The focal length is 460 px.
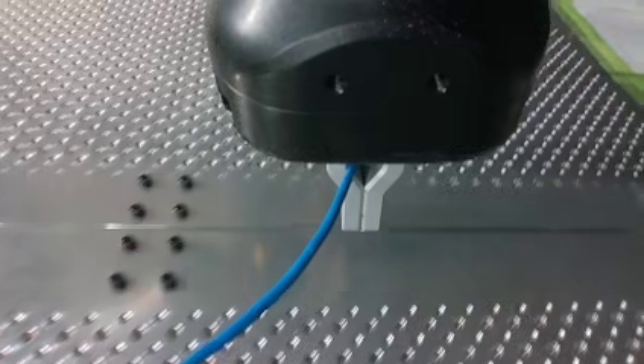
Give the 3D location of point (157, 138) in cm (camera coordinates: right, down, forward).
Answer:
(-14.6, -5.0, 39.8)

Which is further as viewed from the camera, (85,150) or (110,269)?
(85,150)

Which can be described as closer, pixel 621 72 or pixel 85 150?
pixel 85 150

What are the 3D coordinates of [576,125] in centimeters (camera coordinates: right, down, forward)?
(26.7, -7.6, 49.6)

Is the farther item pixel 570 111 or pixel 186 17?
pixel 186 17

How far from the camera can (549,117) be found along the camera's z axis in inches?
19.65

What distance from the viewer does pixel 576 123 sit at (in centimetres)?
49.8

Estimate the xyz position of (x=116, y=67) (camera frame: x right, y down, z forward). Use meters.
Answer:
(-0.209, -0.128, 0.460)

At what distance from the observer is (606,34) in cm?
68.6

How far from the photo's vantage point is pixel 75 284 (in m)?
0.289

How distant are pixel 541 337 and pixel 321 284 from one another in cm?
15.0

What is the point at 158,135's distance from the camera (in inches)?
15.72

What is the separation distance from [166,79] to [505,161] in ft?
1.105

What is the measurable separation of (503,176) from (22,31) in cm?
50.9

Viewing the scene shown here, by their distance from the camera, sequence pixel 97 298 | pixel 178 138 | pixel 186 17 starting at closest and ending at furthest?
1. pixel 97 298
2. pixel 178 138
3. pixel 186 17

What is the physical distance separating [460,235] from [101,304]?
257 mm

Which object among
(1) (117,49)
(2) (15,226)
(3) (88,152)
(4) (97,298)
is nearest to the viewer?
(4) (97,298)

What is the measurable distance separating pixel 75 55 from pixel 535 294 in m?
0.473

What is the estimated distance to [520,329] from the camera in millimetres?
308

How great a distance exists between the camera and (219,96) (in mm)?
448

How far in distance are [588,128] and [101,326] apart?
1.615ft

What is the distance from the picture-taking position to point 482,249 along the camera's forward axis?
0.354m

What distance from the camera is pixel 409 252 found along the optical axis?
342 mm
